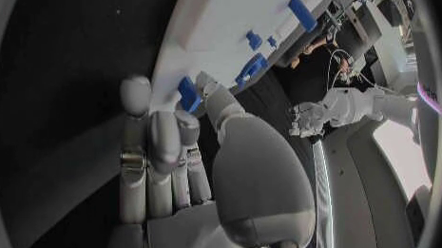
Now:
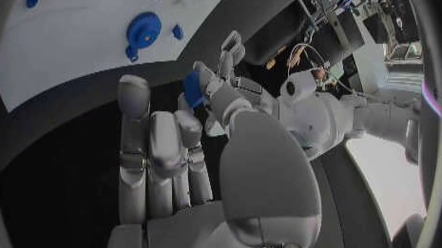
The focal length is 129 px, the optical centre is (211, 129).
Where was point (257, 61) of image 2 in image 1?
[285, 63]
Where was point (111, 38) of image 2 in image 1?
[237, 70]
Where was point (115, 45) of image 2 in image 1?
[235, 74]
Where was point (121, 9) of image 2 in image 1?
[252, 52]
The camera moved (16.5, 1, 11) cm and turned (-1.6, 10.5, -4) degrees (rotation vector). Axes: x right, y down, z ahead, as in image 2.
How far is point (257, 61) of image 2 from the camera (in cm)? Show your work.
Same point in image 1: (285, 63)
Lens distortion: too large to triangulate
Estimated depth ≈ 128.3 cm
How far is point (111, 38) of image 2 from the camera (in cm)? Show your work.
Same point in image 1: (237, 70)
Lens distortion: too large to triangulate
Estimated depth ≈ 14.1 cm
